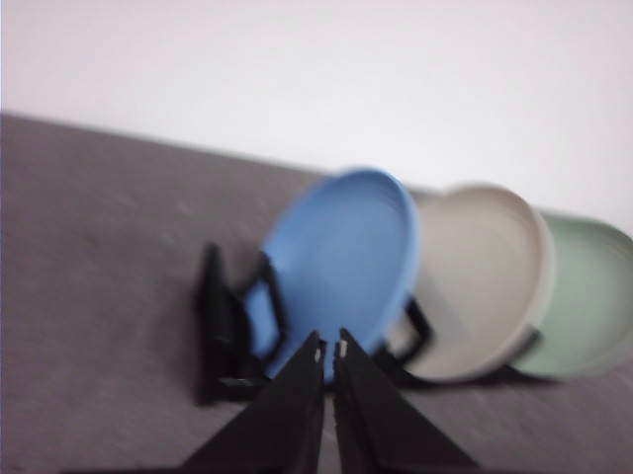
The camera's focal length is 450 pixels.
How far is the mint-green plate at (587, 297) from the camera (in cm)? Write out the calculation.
Physical size: about 18.4 cm
Edges: (565, 379), (600, 222)
Size in pixels = sqrt((600 - 565)^2 + (379 - 222)^2) = 161 px
Depth = focal length * physical size / size in pixels = 450 * 18.4 / 161 = 51.4 cm
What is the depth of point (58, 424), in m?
0.310
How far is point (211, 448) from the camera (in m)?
0.073
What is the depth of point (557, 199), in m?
0.947
